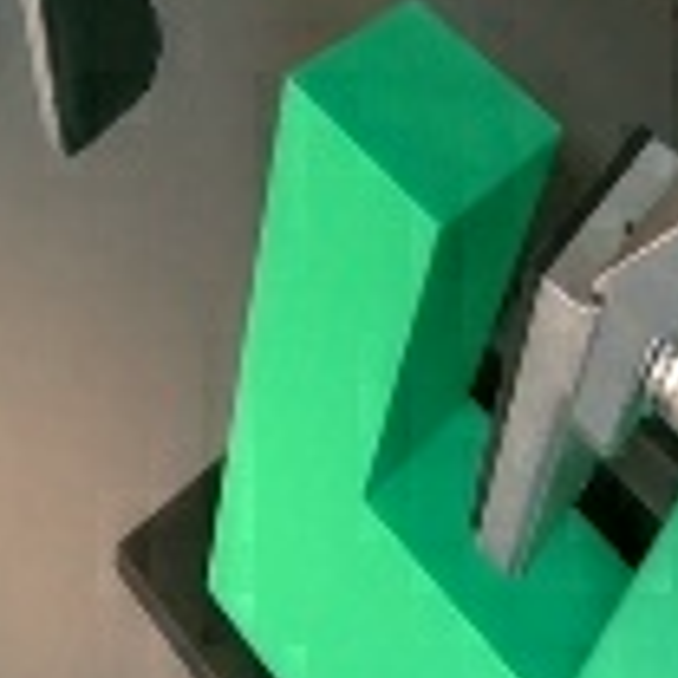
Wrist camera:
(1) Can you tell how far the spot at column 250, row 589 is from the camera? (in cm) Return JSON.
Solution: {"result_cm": 20.7}
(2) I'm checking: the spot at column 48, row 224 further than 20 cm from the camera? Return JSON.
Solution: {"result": true}
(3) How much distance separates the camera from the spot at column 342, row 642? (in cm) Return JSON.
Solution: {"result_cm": 19.0}
